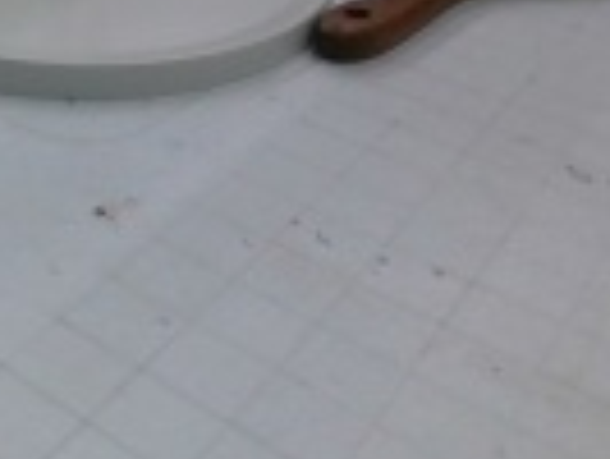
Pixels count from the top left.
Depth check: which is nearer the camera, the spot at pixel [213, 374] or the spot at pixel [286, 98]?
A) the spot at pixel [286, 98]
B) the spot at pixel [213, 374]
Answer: B
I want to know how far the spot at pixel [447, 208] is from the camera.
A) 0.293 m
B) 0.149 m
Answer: A
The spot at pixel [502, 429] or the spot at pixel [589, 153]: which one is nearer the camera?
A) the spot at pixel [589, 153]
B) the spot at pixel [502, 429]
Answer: B
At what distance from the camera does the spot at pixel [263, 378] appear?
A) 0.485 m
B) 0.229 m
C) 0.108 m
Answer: B
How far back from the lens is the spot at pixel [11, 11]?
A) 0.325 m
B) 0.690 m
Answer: A
